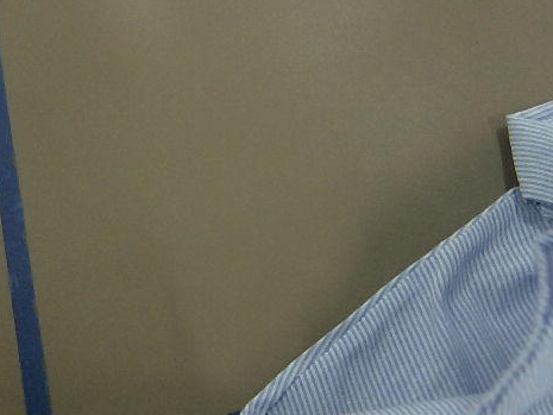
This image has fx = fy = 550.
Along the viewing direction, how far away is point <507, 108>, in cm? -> Approx. 27.7 centimeters.
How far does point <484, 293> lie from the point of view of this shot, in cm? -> Approx. 23.9 centimeters.
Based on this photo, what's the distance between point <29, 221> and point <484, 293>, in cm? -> Approx. 20.0 centimeters.
